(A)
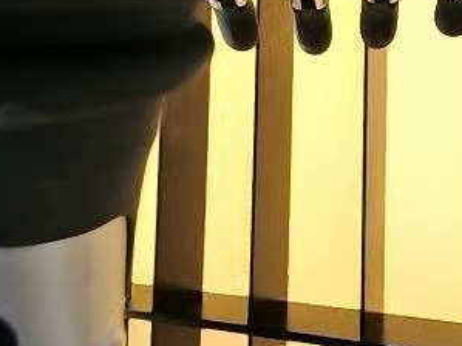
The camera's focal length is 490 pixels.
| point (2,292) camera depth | 0.067 meters |
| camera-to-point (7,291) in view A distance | 0.067 meters |
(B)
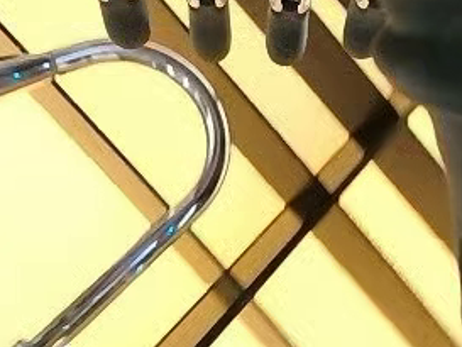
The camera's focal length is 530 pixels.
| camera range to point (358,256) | 0.703 meters |
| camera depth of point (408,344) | 0.721 meters |
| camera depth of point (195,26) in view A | 0.065 meters |
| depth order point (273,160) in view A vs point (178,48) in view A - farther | Point (273,160) in view A |
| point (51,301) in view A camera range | 0.069 meters |
